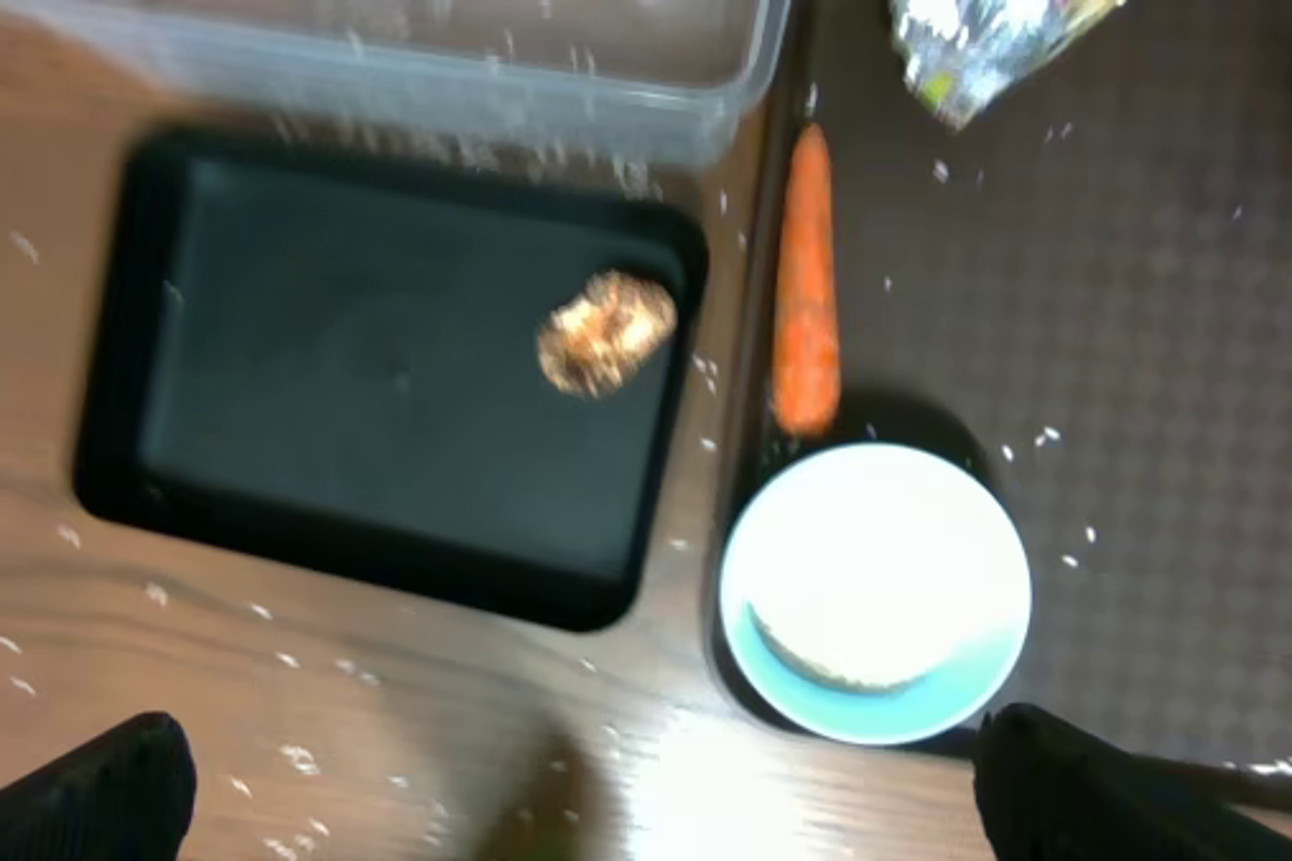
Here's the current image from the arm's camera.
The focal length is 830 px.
More than 2 inches wide: is that true of the light-blue cup at <870, 485>? Yes.
Give your best guess for how wide the black tray at <332, 431> is. Answer in inches. 10.7 inches
